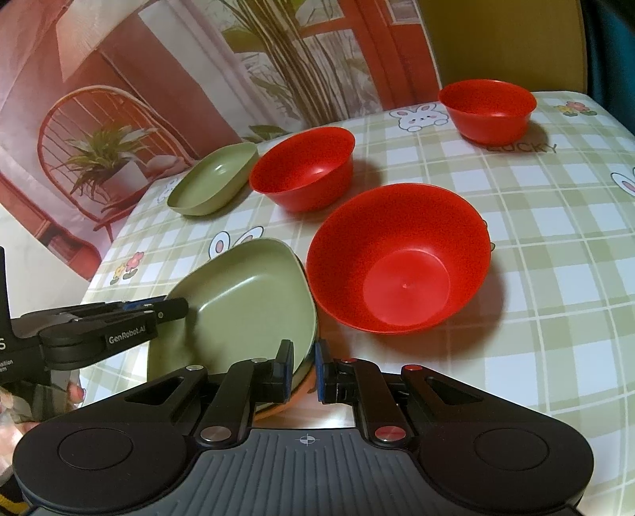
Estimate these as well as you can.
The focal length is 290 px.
Who's farther from the camera here, the spot at (232, 138) or the spot at (453, 357)? the spot at (232, 138)
Who's farther from the camera here, the spot at (499, 314) or the spot at (105, 271)? the spot at (105, 271)
Who's farther from the camera here, the spot at (397, 160) or the spot at (538, 272)? the spot at (397, 160)
Does the spot at (380, 306) fall at a range of less than 10 centimetres from the camera? True or false? false
I want to know how far the spot at (453, 357) is from the spot at (538, 272). (in centimetres) approximately 9.9 centimetres
